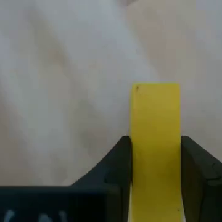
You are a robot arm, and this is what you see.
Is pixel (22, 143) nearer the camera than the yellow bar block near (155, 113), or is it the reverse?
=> The yellow bar block near (155, 113).
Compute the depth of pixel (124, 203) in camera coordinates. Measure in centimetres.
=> Roughly 7.5 centimetres.
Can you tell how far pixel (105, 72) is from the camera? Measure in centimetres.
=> Roughly 12.3 centimetres.
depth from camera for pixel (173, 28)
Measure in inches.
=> Roughly 4.7 inches.
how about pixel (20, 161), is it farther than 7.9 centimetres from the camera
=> Yep.
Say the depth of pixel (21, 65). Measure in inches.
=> Roughly 5.3 inches.
